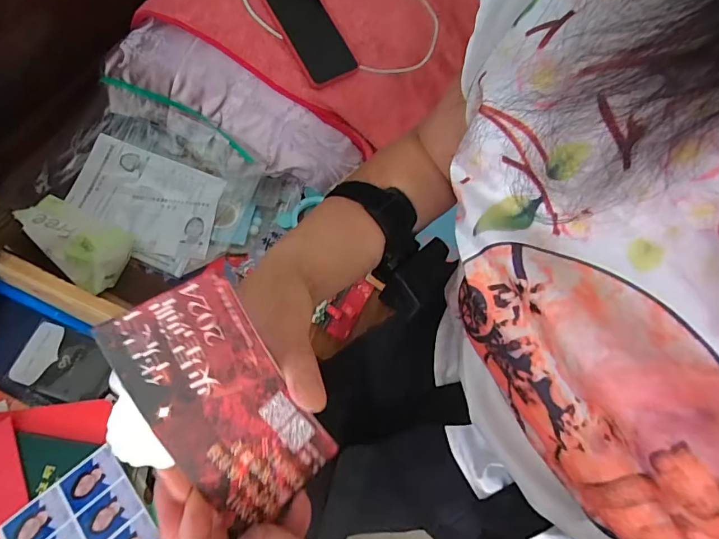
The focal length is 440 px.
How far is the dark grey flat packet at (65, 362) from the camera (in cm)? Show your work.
Edge pixels: (23, 347), (108, 389)
True span ~ 8.6 cm
Apparent span = sqrt((108 - 23)**2 + (389 - 347)**2) = 95 px
Depth = focal length * true span / apparent span = 440 * 8.6 / 95 = 39.8 cm
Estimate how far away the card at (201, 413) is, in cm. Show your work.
Edge pixels: (143, 303), (282, 512)
True span ~ 11.2 cm
Apparent span = sqrt((282 - 143)**2 + (512 - 303)**2) = 251 px
Depth = focal length * true span / apparent span = 440 * 11.2 / 251 = 19.6 cm
